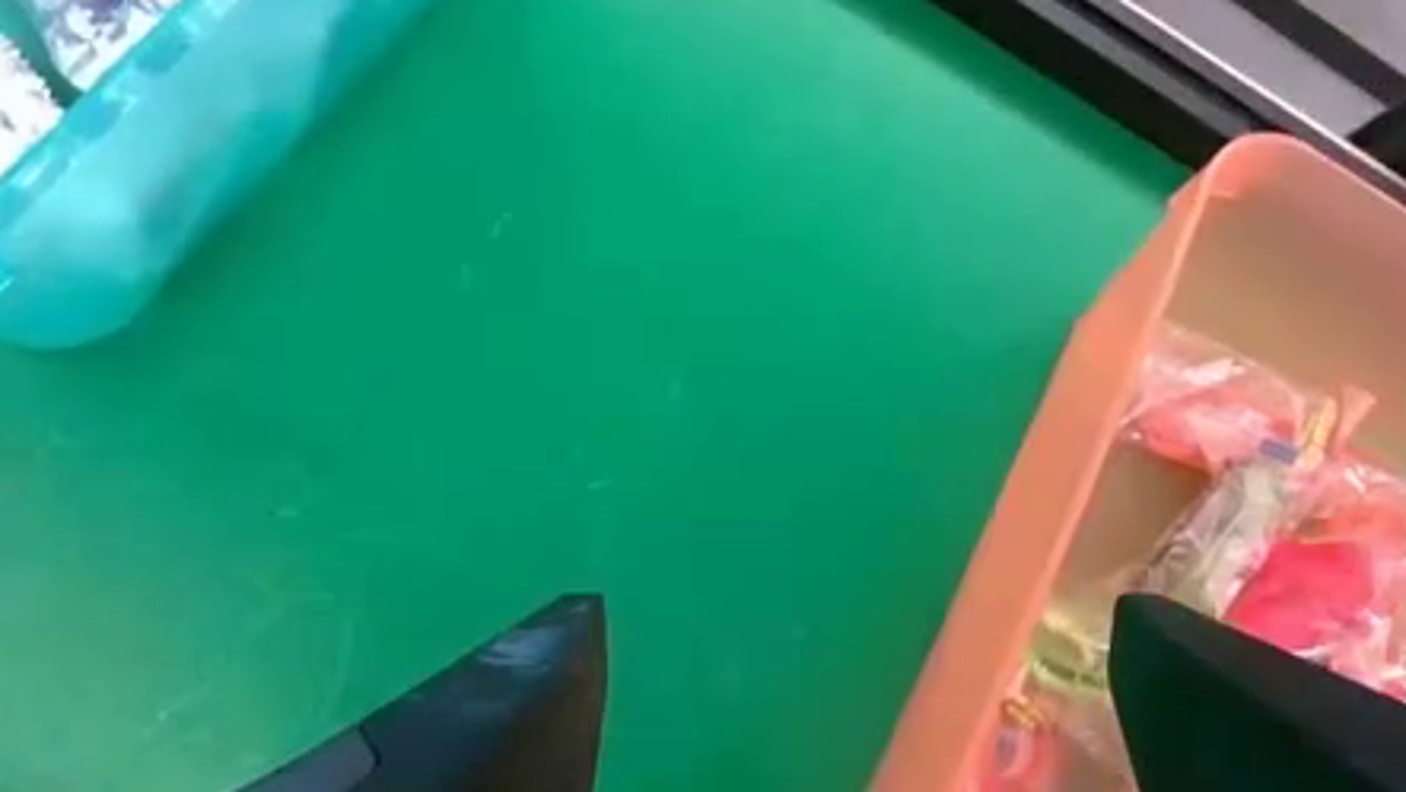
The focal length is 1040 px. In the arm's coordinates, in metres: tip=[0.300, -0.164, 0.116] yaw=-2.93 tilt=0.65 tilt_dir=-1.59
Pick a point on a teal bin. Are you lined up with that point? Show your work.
Teal bin: pixel (46, 268)
Spot straight below the gripper: (741, 713)
Error right in the image ≈ -0.129 m
Error up in the image ≈ 0.072 m
Image right, in the arm's axes = (cos(yaw), sin(yaw)) = (cos(-2.93), sin(-2.93)) = (-0.978, -0.210)
Image up, in the arm's axes = (-sin(yaw), cos(yaw)) = (0.210, -0.978)
Move = error right * image right + error up * image up = -0.129 * (-0.978, -0.210) + 0.072 * (0.210, -0.978) = (0.141, -0.043) m
Goal = tip + move = (0.300, -0.164) + (0.141, -0.043) = (0.441, -0.207) m
Distance to move = sqrt(0.141^2 + (-0.043)^2) = 0.147 m
Lined up (within 0.02 m)? 0.147 >= 0.02, so no
